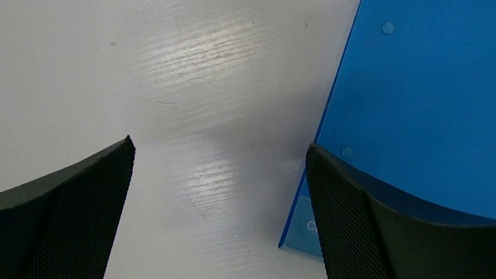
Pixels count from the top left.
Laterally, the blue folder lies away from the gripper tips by 5 inches right.
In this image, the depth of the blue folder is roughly 9 inches.
